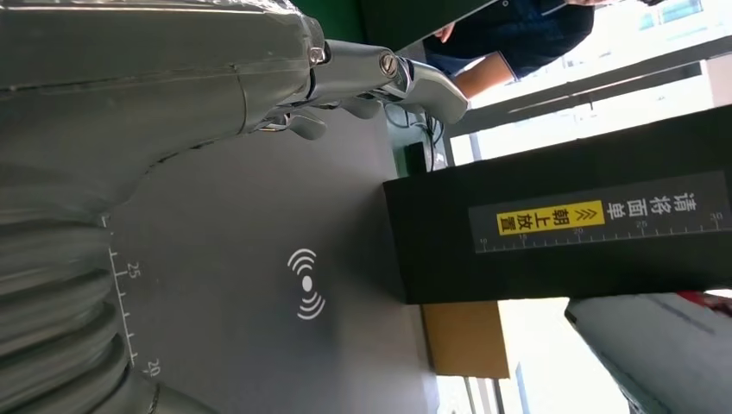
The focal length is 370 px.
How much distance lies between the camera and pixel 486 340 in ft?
1.681

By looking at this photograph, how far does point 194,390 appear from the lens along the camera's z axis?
0.670 ft

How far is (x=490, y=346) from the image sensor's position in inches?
20.15

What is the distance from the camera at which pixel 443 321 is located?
52.2cm

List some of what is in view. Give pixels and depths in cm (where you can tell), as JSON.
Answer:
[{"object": "brown box", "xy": [463, 339], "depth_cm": 51.9}, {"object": "plate", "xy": [259, 259]}]

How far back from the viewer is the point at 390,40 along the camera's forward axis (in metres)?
0.530
